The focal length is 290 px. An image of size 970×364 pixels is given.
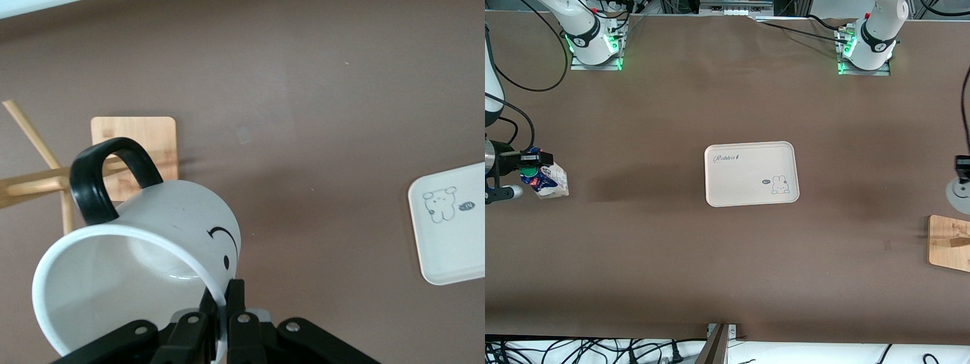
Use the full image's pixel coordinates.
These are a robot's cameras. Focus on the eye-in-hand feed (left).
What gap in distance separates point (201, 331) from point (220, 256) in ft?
0.142

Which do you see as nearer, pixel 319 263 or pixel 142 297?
pixel 142 297

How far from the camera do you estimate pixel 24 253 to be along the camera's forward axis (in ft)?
2.025

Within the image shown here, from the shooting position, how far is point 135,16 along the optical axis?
20.29 inches

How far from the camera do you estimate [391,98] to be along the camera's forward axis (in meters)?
0.514

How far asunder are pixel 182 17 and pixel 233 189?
31.7 cm

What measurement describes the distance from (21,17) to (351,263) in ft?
2.511

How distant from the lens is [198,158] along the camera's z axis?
0.555 meters

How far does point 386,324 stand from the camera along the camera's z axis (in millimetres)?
594

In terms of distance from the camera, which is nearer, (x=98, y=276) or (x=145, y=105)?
(x=98, y=276)

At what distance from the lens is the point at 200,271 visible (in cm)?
13.1

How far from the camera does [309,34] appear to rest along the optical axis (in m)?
0.503

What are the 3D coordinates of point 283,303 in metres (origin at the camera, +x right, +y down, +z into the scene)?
(0.080, 0.242, 0.600)

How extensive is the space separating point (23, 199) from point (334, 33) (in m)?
0.508

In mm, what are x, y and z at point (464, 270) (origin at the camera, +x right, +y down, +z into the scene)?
(424, 163, 560)

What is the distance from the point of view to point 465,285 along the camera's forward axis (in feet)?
1.863

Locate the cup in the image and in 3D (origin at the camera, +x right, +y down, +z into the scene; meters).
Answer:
(174,227), at (-0.033, 0.020, 0.136)

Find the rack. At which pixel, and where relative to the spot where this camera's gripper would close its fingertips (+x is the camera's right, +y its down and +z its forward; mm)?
(160, 136), offset (-145, -152, 381)

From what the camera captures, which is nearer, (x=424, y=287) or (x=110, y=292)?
(x=110, y=292)
